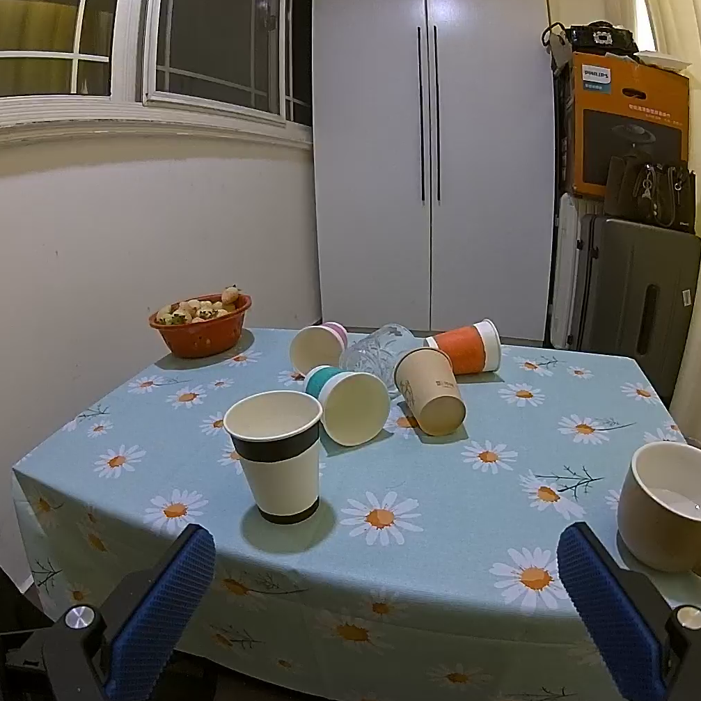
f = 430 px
**Suppose a light puff of air blows the teal-sleeved cup @ (355,399) slightly toward the camera's left. Do the teal-sleeved cup @ (355,399) and the tan cup @ (668,528) end up further apart or closer together?**
further apart

**Does the tan cup @ (668,528) fail to be farther from the camera than the orange cup @ (471,349)?**
yes

**Suppose the tan cup @ (668,528) stays put and the black-banded paper cup @ (282,482) gets nudged away from it. Seen from the camera, does the black-banded paper cup @ (282,482) slide right or left?**
left

**Which half of the photo, left or right, would you crop off to get rid of the orange cup @ (471,349)?**
right

**To put a marker next to the orange cup @ (471,349) on the side nearest the teal-sleeved cup @ (355,399), should it go on the left or right of the orange cup @ (471,349) in the photo?**
left

**In pixel coordinates with the origin at the top-left and y increasing downward, which has the smaller y value: the orange cup @ (471,349) or the black-banded paper cup @ (282,482)?**
the orange cup

